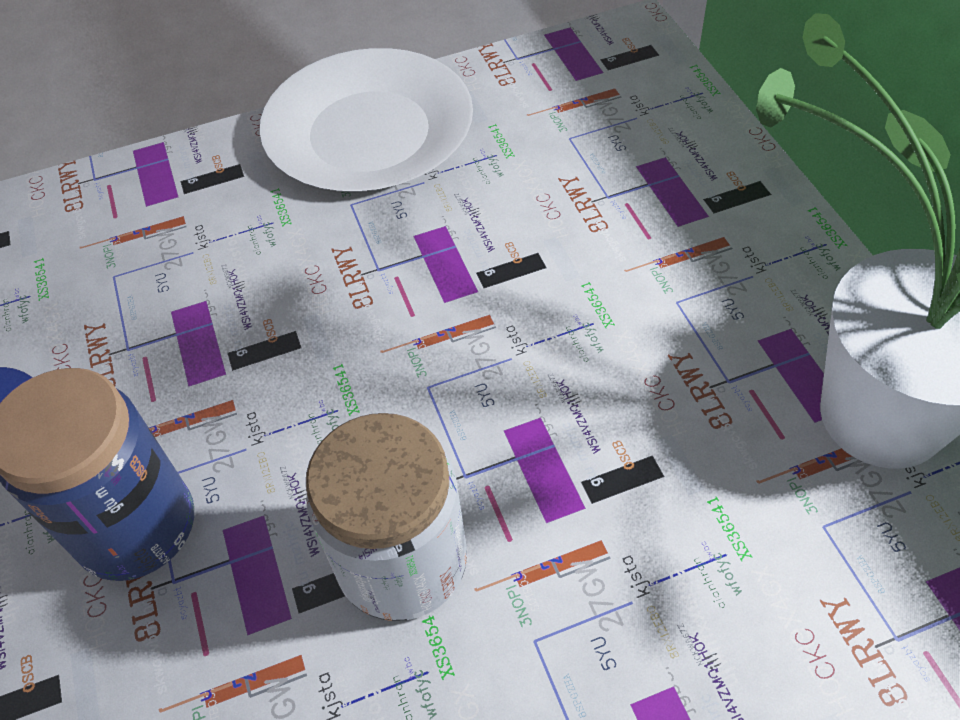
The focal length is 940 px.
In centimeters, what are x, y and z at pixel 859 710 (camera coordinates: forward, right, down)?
(51.7, 20.8, 19.2)

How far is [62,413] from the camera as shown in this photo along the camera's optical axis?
1.648 feet

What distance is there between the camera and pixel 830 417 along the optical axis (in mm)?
602

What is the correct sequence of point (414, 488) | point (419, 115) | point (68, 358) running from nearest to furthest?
1. point (414, 488)
2. point (68, 358)
3. point (419, 115)

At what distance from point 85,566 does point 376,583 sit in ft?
0.629

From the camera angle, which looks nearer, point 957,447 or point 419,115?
point 957,447

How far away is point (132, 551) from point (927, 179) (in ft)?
1.599

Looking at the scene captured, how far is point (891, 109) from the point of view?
49.3 cm

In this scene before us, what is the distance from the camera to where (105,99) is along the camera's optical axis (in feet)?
6.338

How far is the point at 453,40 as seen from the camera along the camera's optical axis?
198.5 cm

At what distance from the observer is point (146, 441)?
20.78 inches

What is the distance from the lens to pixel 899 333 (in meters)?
0.537

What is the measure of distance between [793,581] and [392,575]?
241 millimetres

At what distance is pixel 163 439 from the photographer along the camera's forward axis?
0.642m

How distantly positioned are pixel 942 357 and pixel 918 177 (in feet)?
0.850

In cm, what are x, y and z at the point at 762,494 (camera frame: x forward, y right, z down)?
(59.5, 17.8, 8.5)

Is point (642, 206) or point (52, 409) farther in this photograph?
point (642, 206)
